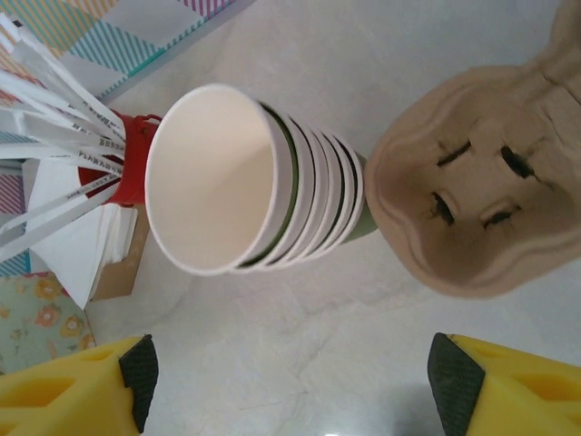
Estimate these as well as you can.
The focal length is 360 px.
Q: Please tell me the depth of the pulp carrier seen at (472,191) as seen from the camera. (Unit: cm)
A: 21.7 centimetres
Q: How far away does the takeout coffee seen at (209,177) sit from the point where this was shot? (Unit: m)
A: 0.202 metres
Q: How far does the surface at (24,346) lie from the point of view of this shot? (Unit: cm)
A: 51.4 centimetres
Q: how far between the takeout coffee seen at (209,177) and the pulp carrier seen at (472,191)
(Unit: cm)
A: 15.8 centimetres
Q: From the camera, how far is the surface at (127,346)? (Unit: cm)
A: 8.2 centimetres
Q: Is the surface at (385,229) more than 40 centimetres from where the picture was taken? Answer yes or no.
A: No
